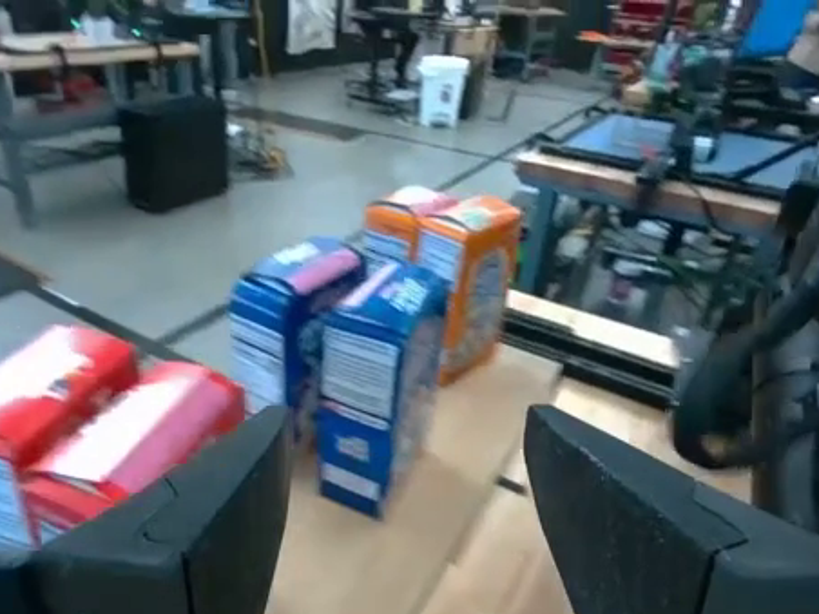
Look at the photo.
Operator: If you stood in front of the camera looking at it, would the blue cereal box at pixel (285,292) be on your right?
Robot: yes
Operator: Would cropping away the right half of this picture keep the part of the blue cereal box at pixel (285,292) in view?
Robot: yes
